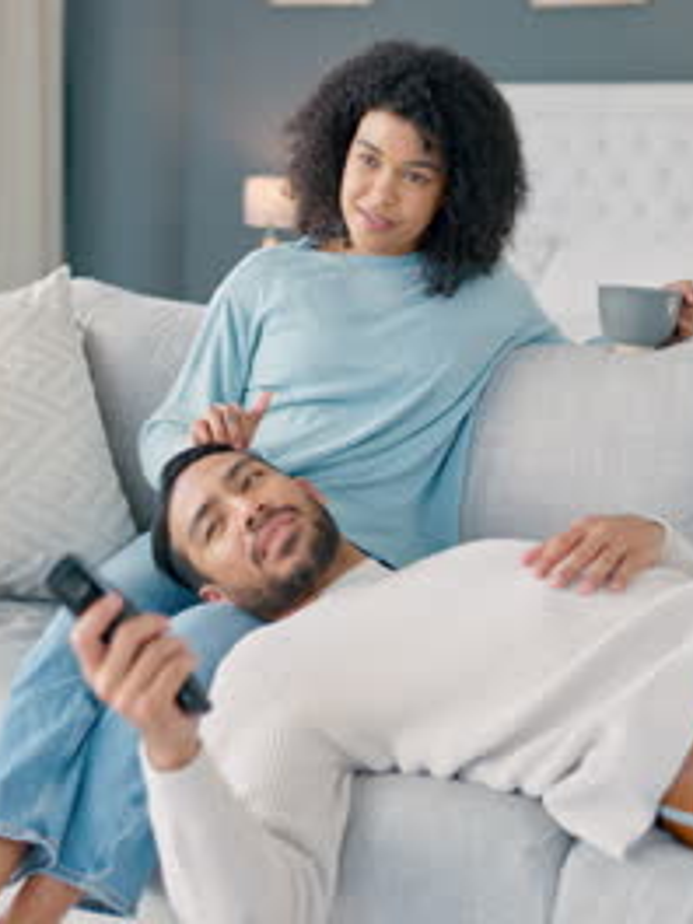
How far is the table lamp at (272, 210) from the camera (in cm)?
545.7
